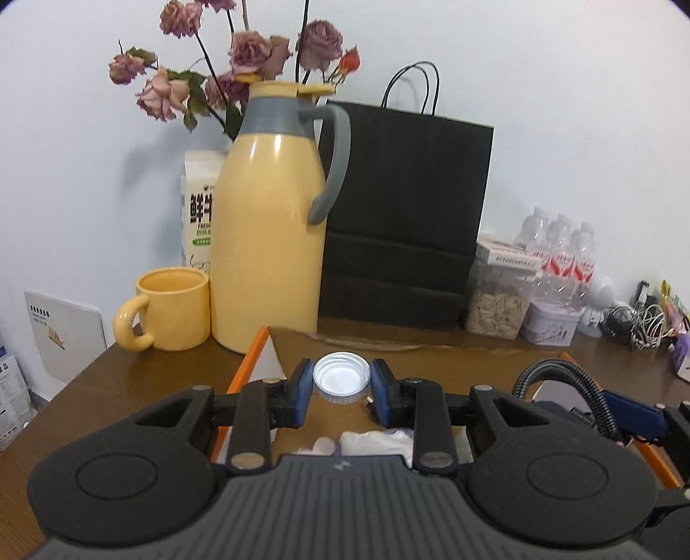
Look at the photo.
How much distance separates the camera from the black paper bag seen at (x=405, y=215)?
0.460 meters.
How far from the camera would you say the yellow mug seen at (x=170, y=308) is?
0.330 meters.
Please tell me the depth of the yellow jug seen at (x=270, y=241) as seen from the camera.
0.330 meters.
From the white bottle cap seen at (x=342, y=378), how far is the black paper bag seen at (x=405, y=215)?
0.366 meters.
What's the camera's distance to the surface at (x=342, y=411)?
0.298 meters.
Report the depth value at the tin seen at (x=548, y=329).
0.473 meters.
